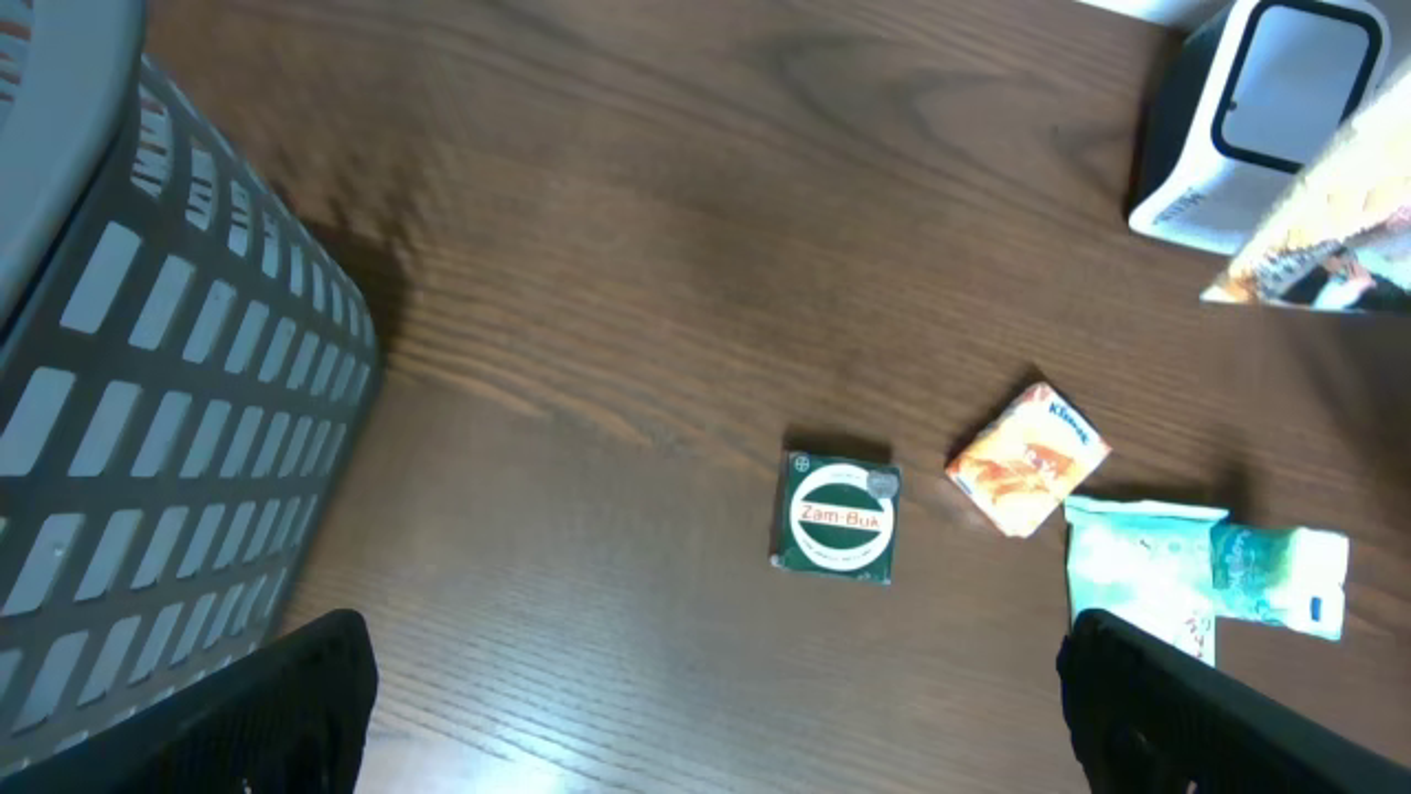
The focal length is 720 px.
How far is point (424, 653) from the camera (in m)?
0.385
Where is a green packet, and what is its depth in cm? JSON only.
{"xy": [1154, 550], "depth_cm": 38.6}
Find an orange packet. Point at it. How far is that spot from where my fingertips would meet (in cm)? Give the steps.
Where the fingertips would meet: pixel (702, 651), depth ≈ 9.5 cm
Orange packet: pixel (1037, 453), depth ≈ 38.9 cm
Forward = object depth - fingertip depth = 38.9 - 9.5 = 29.4 cm
Right of the fingertips ≈ 17.9 cm
Down from the fingertips ≈ -0.4 cm
Total distance = √(forward² + right² + down²) = √(29.4² + 17.9² + (-0.4)²) = 34.4 cm
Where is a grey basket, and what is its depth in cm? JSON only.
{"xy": [188, 345], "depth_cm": 21.2}
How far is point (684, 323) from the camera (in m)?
0.420
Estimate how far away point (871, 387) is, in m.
0.421
